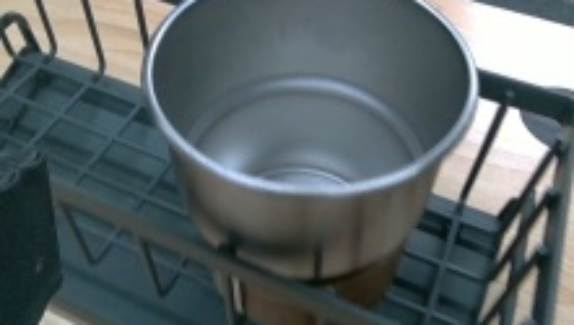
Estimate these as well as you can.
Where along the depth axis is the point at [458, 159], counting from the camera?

approx. 27.9 cm

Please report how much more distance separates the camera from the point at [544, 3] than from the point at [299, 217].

approx. 135.6 cm

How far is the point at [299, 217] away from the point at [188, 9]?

approx. 6.4 cm

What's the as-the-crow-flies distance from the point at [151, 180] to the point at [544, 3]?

approx. 151.3 cm

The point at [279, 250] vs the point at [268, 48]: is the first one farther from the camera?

no

